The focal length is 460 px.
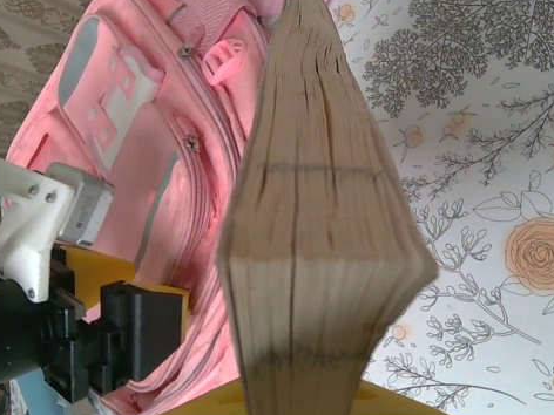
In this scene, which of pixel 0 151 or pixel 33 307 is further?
pixel 0 151

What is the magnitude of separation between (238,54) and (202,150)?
0.079m

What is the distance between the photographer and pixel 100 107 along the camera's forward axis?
0.459 metres

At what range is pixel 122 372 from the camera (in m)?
0.276

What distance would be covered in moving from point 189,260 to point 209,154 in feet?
0.253

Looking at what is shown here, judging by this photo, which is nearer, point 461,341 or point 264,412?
point 264,412

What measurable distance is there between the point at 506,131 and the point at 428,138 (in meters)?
0.046

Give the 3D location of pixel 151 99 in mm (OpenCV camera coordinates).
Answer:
(-106, -92, 396)

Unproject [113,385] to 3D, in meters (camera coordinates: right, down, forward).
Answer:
(-0.098, 0.106, 0.272)

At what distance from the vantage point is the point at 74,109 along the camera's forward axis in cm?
49.2

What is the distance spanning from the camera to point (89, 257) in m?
0.338

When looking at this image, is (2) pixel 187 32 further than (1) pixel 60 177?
Yes

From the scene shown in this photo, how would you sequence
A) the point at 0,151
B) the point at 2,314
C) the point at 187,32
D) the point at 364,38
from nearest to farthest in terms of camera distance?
the point at 2,314
the point at 364,38
the point at 187,32
the point at 0,151

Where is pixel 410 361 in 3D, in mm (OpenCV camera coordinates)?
(82, 95, 277)

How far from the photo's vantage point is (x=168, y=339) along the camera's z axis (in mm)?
291

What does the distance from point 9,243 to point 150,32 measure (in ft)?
0.771

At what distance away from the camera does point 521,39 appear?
25.7 cm

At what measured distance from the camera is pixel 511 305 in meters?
0.243

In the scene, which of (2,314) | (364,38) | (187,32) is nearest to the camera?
(2,314)

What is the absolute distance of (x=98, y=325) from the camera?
270 mm

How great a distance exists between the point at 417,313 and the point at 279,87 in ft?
0.788

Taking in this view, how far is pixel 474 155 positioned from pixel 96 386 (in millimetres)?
261

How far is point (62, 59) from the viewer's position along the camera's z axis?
0.519 metres
